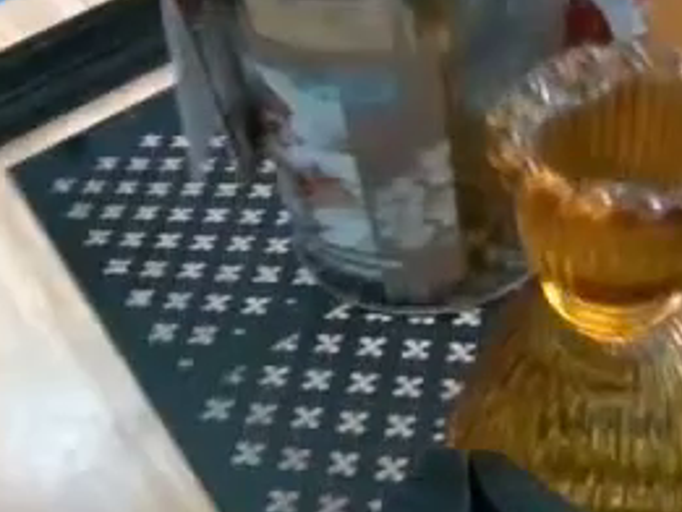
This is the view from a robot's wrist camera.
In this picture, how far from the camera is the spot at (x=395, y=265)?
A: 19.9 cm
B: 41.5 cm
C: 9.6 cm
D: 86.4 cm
A
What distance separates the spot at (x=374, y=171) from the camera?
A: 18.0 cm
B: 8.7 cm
A
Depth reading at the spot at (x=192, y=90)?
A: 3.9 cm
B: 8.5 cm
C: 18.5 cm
C
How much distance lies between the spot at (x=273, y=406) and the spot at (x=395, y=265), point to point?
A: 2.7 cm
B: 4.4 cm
B
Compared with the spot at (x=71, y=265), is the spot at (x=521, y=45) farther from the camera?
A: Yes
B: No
B
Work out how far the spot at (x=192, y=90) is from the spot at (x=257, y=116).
1.4 cm.
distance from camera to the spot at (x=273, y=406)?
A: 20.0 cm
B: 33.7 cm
A
